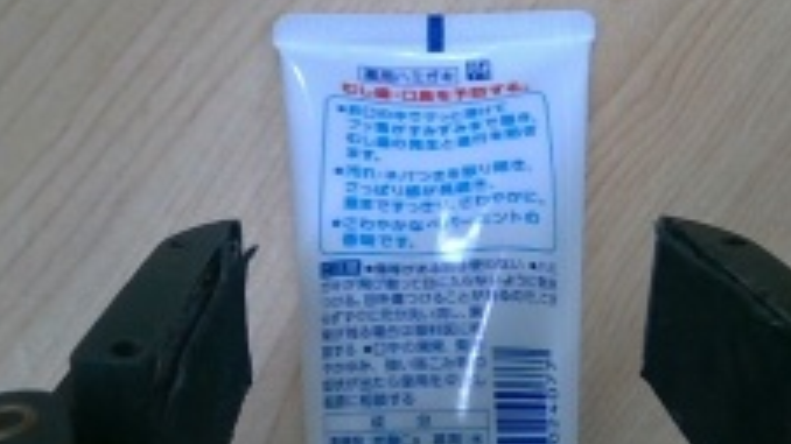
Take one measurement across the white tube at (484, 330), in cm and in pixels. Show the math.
True size ≈ 4.6 cm
Edges: (309, 330), (579, 330)
Apparent size = 579 − 309 = 270 px
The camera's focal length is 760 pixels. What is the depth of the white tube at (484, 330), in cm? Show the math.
Distance from the camera = focal length × true size / apparent size = 760 × 4.6 / 270 = 12.9 cm
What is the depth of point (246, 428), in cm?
14.6
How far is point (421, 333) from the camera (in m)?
0.123
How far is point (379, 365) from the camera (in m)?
0.122
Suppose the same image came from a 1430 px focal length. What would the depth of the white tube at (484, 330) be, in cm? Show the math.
Distance from the camera = focal length × true size / apparent size = 1430 × 4.6 / 270 = 24.4 cm
